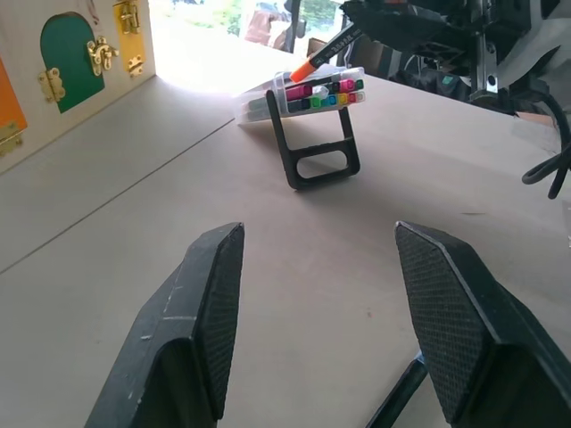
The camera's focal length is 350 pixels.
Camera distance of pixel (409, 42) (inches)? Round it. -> approx. 8 inches
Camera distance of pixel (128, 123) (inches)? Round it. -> approx. 14 inches
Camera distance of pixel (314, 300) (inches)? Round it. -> approx. 9 inches
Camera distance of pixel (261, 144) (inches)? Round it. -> approx. 14 inches
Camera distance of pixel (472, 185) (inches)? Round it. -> approx. 14 inches
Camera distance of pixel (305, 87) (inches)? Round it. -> approx. 11 inches
